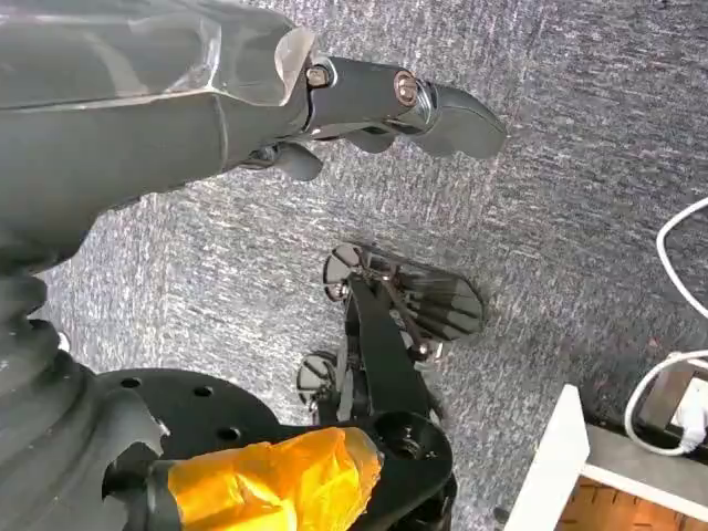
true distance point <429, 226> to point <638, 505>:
45.4 cm
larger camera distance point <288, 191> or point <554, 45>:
point <288, 191>
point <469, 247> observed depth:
62.4 cm
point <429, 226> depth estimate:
63.9 cm
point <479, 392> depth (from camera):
66.7 cm
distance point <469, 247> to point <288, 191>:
27.8 cm
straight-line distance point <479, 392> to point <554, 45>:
45.8 cm
